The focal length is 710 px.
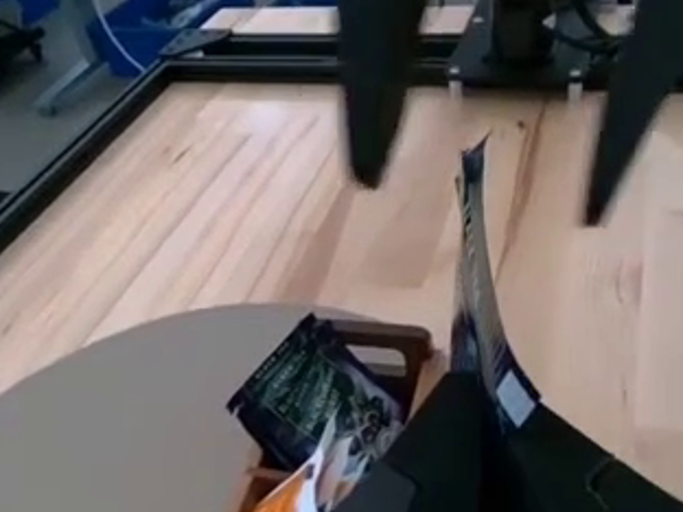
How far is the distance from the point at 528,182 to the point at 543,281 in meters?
0.109

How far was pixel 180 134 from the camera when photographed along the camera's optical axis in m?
0.679

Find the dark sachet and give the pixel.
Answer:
(480,333)

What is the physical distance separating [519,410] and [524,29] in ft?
1.923

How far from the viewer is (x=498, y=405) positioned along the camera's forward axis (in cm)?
8.8

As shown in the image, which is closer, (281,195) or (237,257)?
(237,257)

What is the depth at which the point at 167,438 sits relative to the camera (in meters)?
0.408

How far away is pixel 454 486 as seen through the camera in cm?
6.7

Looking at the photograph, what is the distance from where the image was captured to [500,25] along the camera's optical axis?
622 mm

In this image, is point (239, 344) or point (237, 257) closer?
point (239, 344)

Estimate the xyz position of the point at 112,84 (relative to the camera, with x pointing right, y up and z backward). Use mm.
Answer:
(-868, 657, -2845)

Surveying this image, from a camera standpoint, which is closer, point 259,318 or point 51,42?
point 259,318

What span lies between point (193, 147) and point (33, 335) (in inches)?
9.13

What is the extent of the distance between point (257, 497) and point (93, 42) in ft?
9.507

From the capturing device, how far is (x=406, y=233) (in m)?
0.511

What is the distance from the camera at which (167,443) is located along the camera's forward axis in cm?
40.6

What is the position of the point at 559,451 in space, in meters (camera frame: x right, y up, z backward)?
(0.023, -0.021, -0.073)

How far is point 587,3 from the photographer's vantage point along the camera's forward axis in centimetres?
69.7
